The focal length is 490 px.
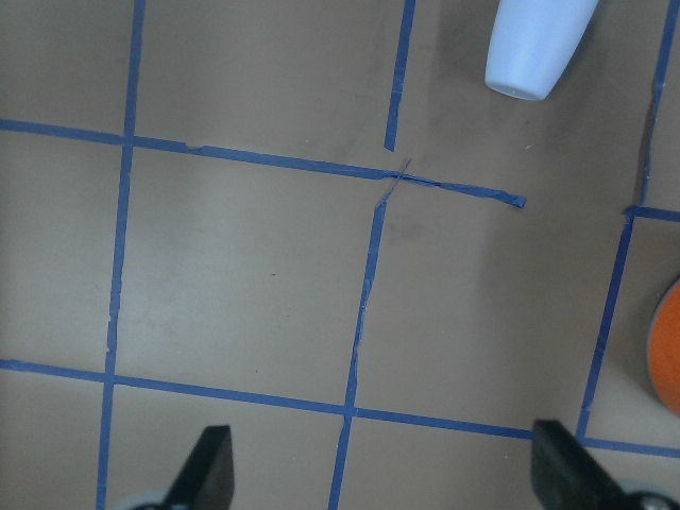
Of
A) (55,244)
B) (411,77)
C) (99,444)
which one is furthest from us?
(99,444)

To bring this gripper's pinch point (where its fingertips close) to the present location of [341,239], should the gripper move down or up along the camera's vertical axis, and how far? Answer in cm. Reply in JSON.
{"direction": "up", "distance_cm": 7.4}

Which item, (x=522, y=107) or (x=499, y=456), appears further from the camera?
(x=499, y=456)

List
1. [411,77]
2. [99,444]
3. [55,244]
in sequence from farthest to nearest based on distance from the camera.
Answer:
[99,444], [55,244], [411,77]

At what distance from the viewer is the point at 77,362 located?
50.3cm

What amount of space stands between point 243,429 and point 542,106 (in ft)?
1.421

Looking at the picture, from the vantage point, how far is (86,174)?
1.547 feet

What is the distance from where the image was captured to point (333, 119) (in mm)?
461

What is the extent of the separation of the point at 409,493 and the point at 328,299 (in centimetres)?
22.8

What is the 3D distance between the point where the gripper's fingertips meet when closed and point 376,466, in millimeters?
393

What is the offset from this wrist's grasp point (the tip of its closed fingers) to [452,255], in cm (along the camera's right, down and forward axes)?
(9.5, -5.9, 31.9)

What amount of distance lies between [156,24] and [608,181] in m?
0.444

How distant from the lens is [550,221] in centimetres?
47.3

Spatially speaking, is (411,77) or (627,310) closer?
(411,77)

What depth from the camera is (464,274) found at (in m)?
0.483

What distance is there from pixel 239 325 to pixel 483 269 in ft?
0.813

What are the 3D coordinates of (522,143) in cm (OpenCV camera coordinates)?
(16.9, -10.6, 46.2)

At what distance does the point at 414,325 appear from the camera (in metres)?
0.492

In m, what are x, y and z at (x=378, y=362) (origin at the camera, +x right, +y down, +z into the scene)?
(0.038, 0.107, 0.498)

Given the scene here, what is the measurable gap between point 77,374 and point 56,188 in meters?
0.189

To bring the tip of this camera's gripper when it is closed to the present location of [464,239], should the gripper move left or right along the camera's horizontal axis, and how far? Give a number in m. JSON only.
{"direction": "right", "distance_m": 0.107}

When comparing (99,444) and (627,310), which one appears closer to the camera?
(627,310)

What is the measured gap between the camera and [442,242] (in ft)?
1.568

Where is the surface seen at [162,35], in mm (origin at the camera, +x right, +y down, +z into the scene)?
(-164, -202, 450)

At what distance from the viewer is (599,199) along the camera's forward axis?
0.469 meters

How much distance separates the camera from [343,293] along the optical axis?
487mm

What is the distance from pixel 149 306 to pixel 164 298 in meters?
0.018
